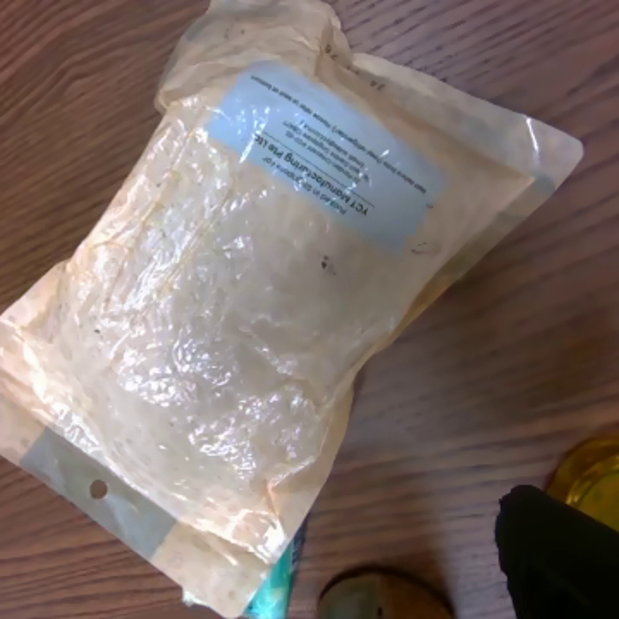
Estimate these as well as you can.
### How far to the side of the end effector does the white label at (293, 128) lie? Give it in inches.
Looks like 0.8 inches right.

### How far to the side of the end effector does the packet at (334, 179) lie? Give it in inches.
Looks like 1.3 inches right.

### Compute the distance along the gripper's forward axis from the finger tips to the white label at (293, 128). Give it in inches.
4.7 inches.

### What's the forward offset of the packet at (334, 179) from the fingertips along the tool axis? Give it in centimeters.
Roughly 11.6 centimeters.

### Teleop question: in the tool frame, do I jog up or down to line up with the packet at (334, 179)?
It's up in the gripper's frame.

